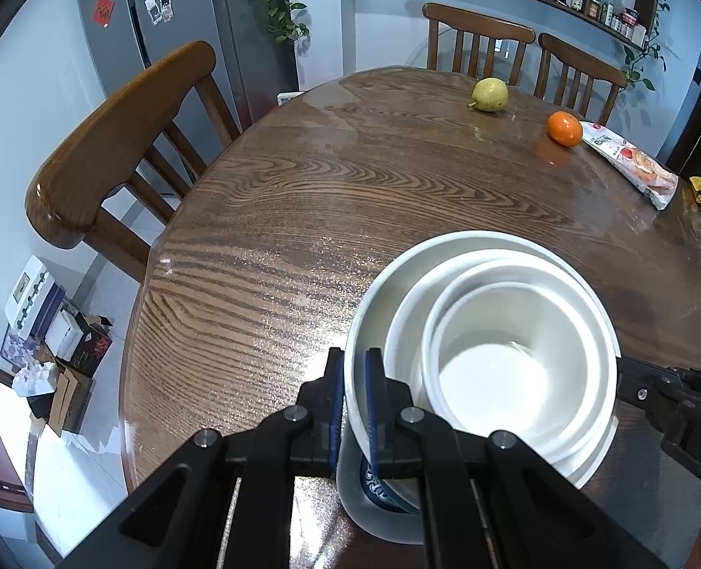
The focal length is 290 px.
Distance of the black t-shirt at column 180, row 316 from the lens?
I can't spot any black t-shirt.
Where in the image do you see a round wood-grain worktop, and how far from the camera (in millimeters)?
column 361, row 220, 244 mm
